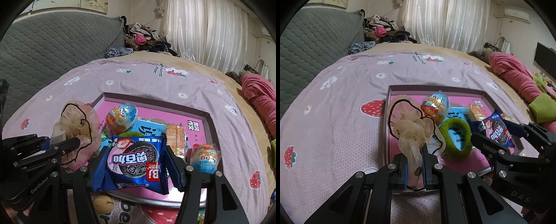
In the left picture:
- the walnut at (103, 204)/the scrunchie at (77, 123) closer to camera: walnut
- depth at the wrapped cracker at (175, 137) (millimetres): 185
- distance from camera to the blue cookie packet at (133, 159) (millimetres): 100
- 3D distance between the blue cookie packet at (133, 159) and the scrunchie at (77, 123) (millimetres): 107
- the wrapped cracker at (175, 137) → the walnut at (103, 204) length (millimetres): 165
- Distance (the spot at (113, 171), the spot at (168, 103)) (millimetres): 221
